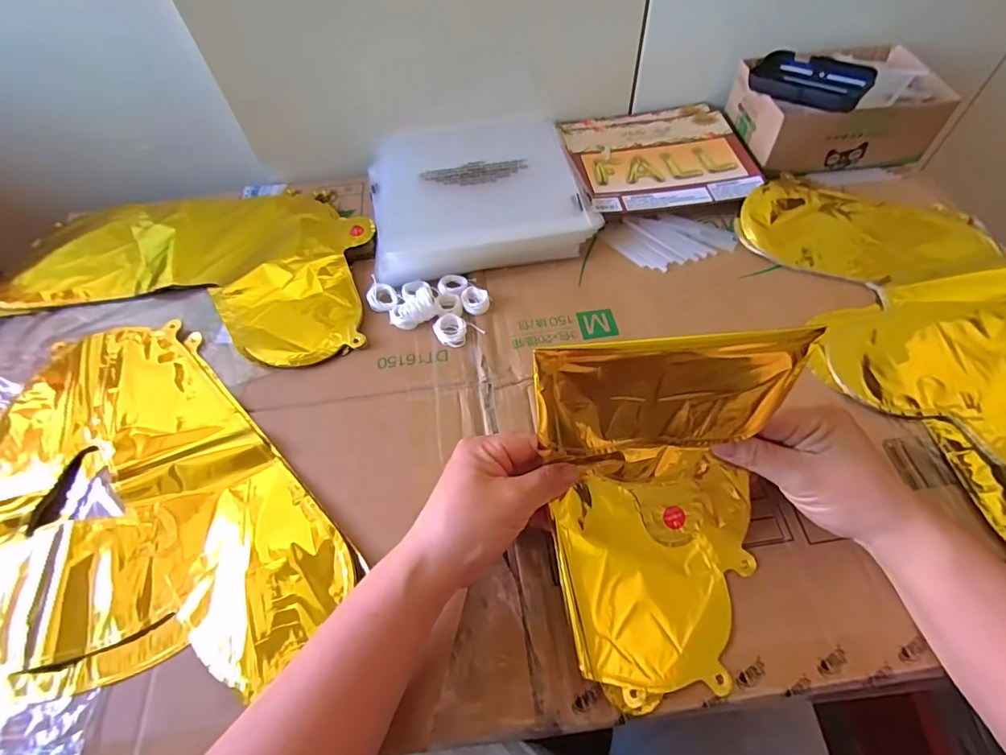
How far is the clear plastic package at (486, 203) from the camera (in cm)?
55.1
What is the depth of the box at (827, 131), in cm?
53.7
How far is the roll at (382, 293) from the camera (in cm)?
46.9
